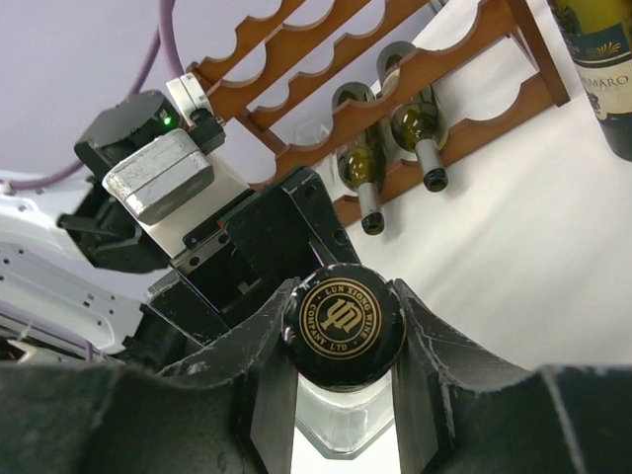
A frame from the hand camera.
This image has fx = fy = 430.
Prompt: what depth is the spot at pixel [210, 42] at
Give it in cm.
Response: around 76.2 cm

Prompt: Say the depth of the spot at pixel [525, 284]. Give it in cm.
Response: around 37.6 cm

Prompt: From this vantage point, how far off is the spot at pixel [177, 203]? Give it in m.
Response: around 0.220 m

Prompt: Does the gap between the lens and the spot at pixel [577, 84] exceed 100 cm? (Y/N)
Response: N

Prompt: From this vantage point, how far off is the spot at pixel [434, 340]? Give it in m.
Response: around 0.106 m

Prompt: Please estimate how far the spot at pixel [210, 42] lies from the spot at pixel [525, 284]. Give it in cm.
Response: around 66.0 cm

